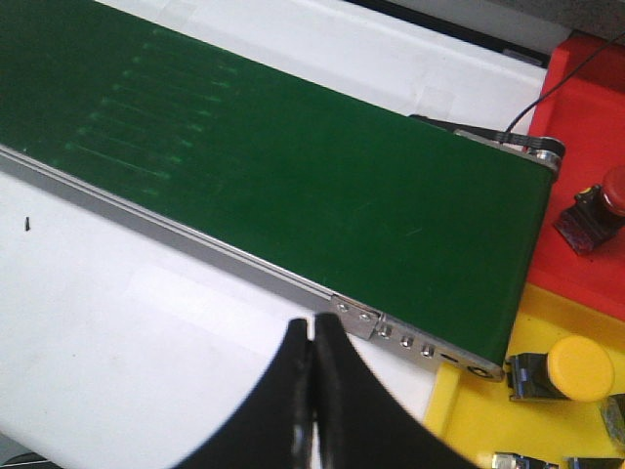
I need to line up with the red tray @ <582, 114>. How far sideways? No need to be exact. Right by 0.25 meters
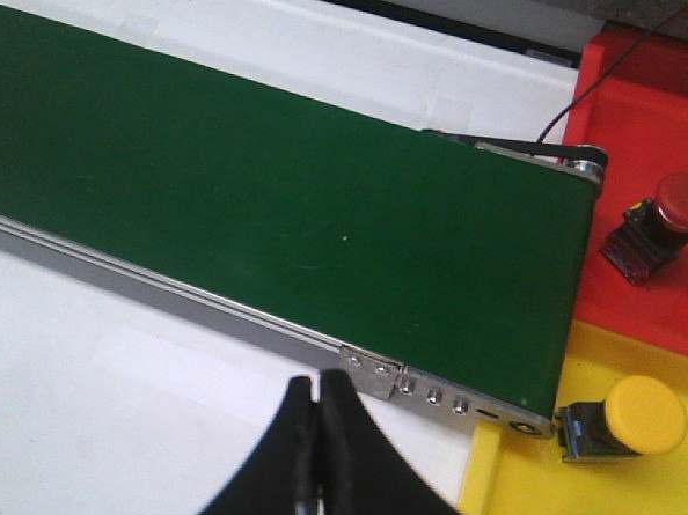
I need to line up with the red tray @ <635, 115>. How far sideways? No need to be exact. Right by 0.25 meters
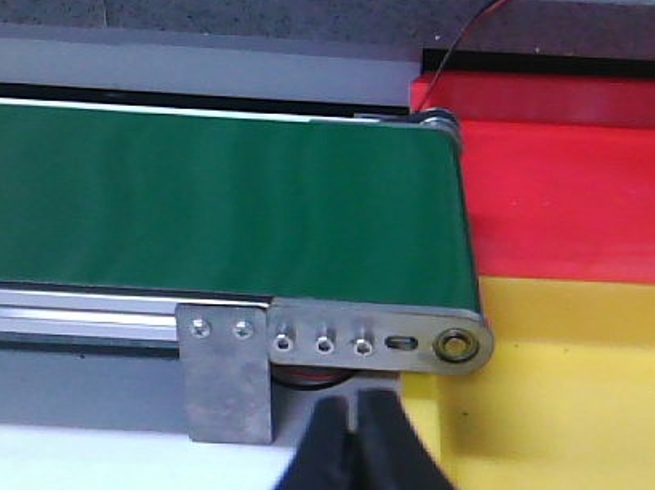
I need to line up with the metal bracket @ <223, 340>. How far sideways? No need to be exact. Left by 0.05 meters
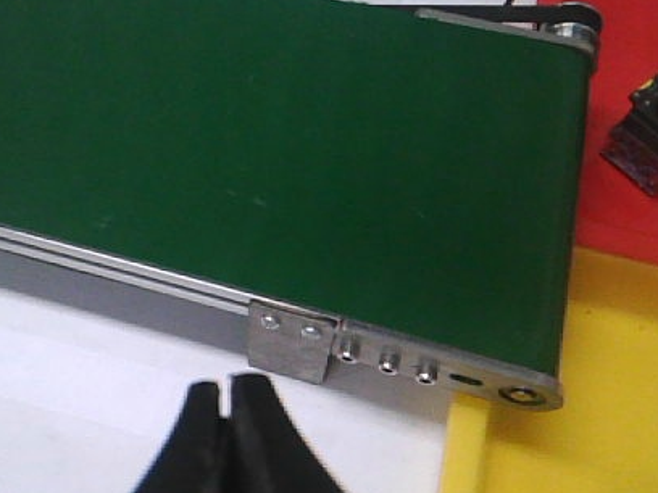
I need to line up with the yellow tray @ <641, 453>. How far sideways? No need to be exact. Right by 0.17 meters
